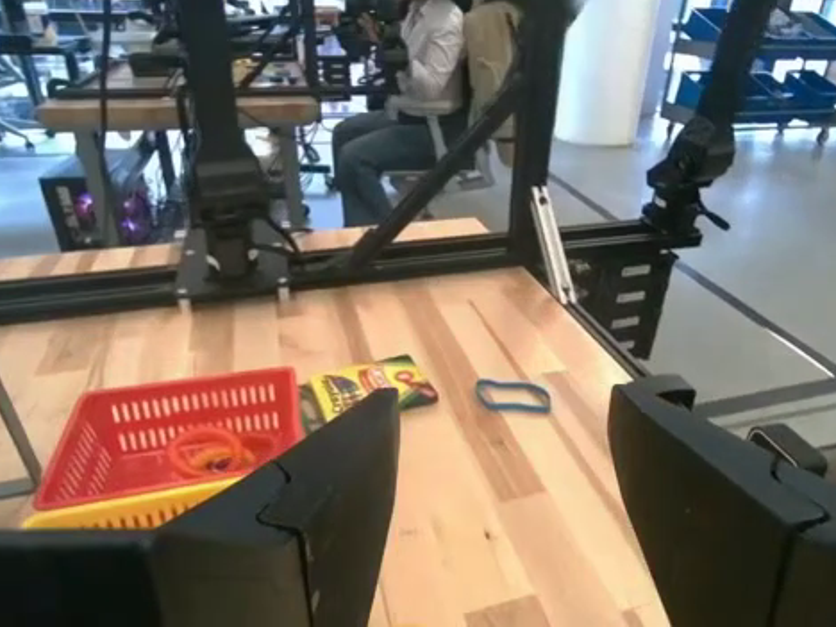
**Question:** If the red basket located at (108, 465) slid sideways at a constant speed, which way, right or left, would get it out of the photo sooner?
**Answer:** left

**Question:** If you faced the camera, which of your ears, left or right, would be farther from the yellow basket located at (140, 511)?
**Answer:** left

